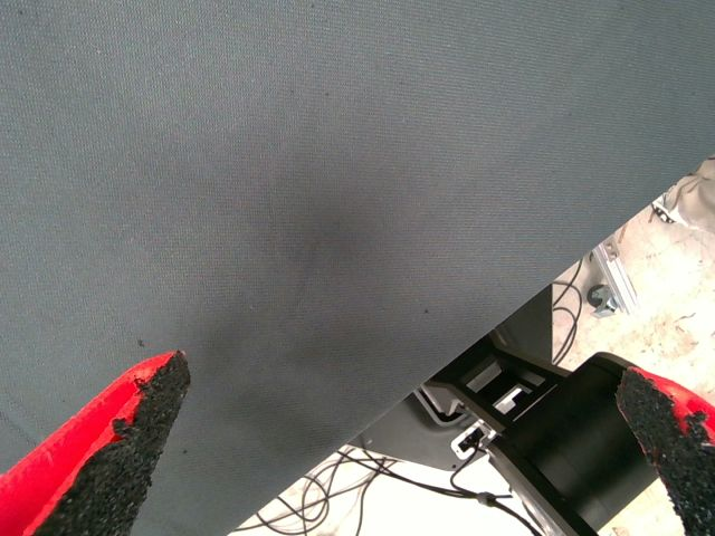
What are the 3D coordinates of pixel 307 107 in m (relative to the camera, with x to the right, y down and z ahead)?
(-0.019, -0.055, 0.145)

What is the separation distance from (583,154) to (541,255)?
4.4cm

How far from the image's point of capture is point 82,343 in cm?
14.1

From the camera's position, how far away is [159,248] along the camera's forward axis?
142 millimetres

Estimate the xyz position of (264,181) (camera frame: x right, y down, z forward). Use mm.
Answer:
(-34, -31, 146)

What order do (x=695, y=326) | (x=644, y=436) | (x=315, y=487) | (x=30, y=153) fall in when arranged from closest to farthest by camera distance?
(x=644, y=436) < (x=30, y=153) < (x=315, y=487) < (x=695, y=326)

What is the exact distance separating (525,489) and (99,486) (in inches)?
16.51

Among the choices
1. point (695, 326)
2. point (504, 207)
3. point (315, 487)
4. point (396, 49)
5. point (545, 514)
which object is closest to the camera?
point (396, 49)

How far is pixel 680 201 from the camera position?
1.22 m

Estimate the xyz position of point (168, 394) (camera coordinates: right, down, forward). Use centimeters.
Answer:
(-4.0, 2.5, 8.7)

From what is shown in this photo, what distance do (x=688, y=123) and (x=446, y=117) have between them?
11.6cm

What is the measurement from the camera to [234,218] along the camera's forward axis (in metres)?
0.15

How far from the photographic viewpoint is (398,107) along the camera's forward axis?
15.3cm

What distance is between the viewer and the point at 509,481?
430 mm

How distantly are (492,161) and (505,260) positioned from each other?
0.04m

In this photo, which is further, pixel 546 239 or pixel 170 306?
pixel 546 239

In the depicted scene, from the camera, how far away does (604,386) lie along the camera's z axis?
429 mm

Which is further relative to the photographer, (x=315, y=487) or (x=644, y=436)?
(x=315, y=487)

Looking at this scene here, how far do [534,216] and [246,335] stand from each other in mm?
123

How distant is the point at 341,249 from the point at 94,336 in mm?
88

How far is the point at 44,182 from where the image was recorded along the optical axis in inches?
5.06

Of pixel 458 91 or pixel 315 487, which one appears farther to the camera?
pixel 315 487

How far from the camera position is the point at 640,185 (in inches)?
7.43
